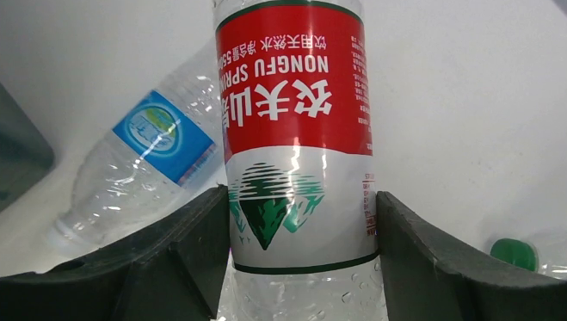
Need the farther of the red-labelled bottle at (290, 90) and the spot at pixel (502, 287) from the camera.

The red-labelled bottle at (290, 90)

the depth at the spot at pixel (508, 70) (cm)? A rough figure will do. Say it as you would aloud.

Thirty-three centimetres

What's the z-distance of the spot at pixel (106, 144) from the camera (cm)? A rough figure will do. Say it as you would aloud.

Twenty-five centimetres

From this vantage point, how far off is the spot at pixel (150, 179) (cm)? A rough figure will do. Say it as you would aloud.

Twenty-five centimetres

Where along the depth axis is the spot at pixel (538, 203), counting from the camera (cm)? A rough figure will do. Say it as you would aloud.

Thirty centimetres

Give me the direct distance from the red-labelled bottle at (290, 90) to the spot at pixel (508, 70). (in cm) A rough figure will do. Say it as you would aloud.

Thirty centimetres

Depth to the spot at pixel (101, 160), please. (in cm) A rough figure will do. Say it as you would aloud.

Twenty-five centimetres

